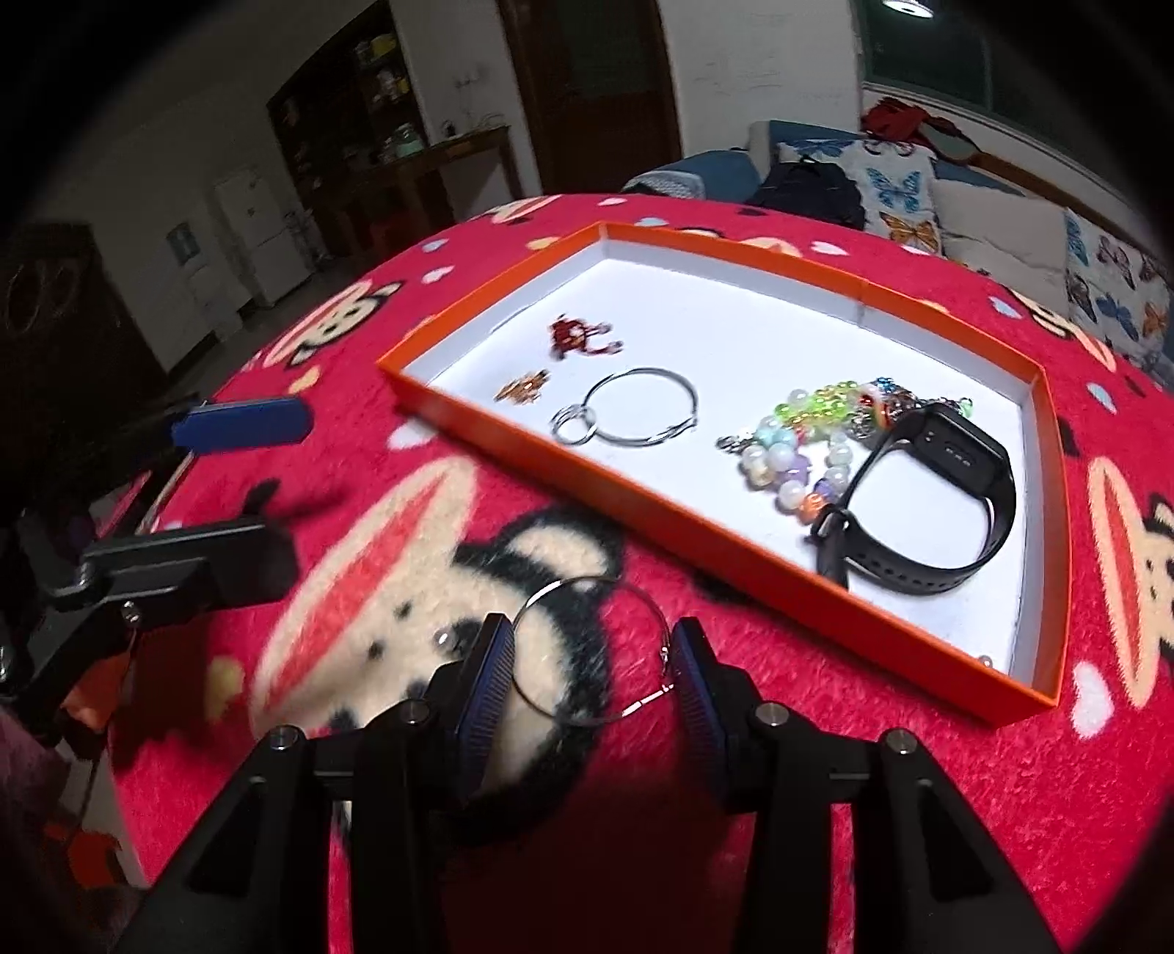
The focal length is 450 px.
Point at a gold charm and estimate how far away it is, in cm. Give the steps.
Pixel: (523, 389)
Opposite edges: (494, 399), (543, 384)
Span in pixels = sqrt((543 - 494)^2 + (399 - 384)^2) = 51 px
Real span ≈ 2.4 cm
Depth = focal length * real span / span in pixels = 450 * 2.4 / 51 = 21.2 cm
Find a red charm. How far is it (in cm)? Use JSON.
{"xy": [569, 332], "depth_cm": 21.4}
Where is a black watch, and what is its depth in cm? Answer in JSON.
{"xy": [960, 452], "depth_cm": 13.0}
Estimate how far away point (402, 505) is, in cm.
17.8
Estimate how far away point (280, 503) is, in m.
0.20
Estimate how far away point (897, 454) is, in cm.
15.2
